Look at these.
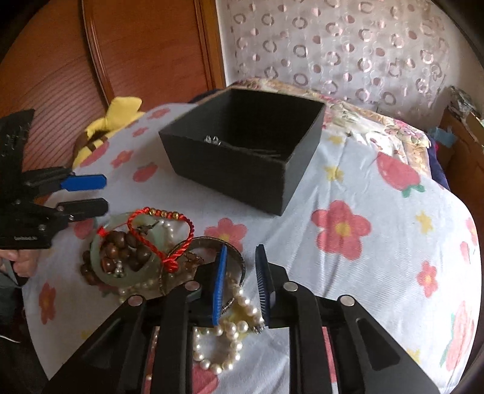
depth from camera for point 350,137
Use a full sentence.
In this image, the depth of point 350,137 is roughly 68.2 cm.
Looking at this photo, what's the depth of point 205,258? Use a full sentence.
The estimated depth of point 205,258 from the camera is 13.4 cm.
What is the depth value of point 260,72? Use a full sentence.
Looking through the camera, point 260,72 is about 168.4 cm away.
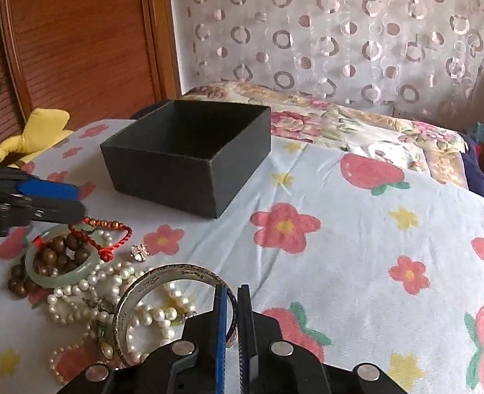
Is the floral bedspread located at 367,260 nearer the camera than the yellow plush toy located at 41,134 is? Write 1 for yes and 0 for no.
1
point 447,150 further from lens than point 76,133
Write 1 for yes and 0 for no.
1
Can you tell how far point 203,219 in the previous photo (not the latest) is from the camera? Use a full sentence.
The estimated depth of point 203,219 in the previous photo (not the latest) from the camera is 15.9 cm.
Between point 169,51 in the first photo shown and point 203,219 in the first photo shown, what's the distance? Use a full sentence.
Taking depth into account, point 169,51 in the first photo shown and point 203,219 in the first photo shown are 106.9 cm apart.
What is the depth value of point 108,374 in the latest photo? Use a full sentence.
Measured from the camera, point 108,374 in the latest photo is 6.0 cm away.
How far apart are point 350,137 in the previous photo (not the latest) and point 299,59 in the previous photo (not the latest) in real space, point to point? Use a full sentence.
The distance of point 350,137 in the previous photo (not the latest) from point 299,59 in the previous photo (not the latest) is about 132.8 cm.
